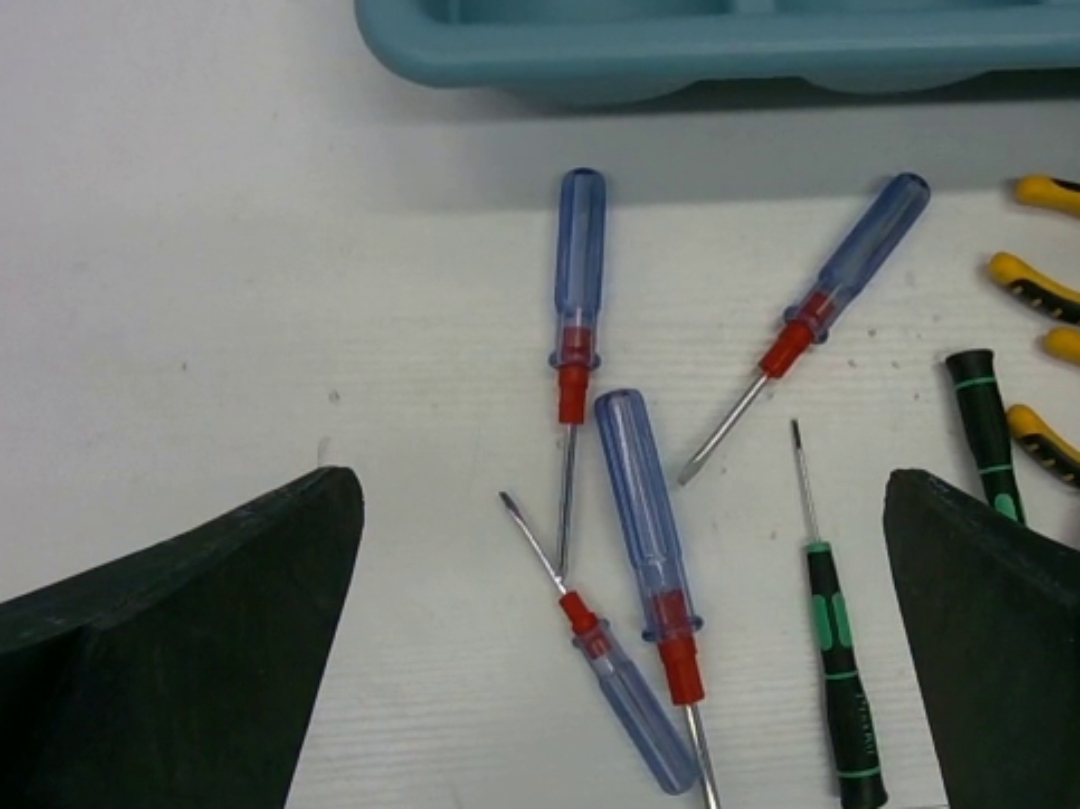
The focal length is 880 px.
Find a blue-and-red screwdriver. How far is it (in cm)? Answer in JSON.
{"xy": [904, 195], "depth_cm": 35.3}
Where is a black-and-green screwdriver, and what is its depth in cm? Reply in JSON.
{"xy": [844, 698], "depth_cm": 32.3}
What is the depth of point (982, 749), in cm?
10.6
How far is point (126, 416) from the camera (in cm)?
34.1
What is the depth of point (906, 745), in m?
0.33
